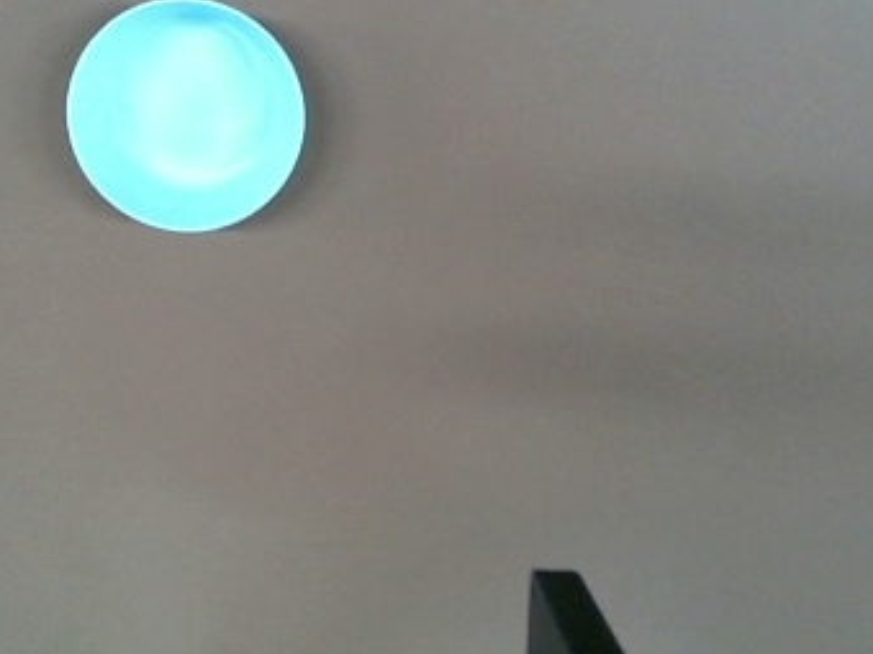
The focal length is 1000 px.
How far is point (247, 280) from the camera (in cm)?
57.1
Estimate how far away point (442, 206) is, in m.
0.560
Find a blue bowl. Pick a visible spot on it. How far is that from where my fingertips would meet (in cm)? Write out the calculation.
Where the fingertips would meet: at (246, 591), depth ≈ 16.4 cm
Blue bowl: at (183, 98), depth ≈ 53.8 cm
Forward = object depth - fingertip depth = 53.8 - 16.4 = 37.4 cm
Right of the fingertips ≈ -5.9 cm
Down from the fingertips ≈ -13.1 cm
Total distance = sqrt(forward^2 + right^2 + down^2) = sqrt(37.4^2 + (-5.9)^2 + (-13.1)^2) = 40.1 cm
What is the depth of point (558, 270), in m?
0.570
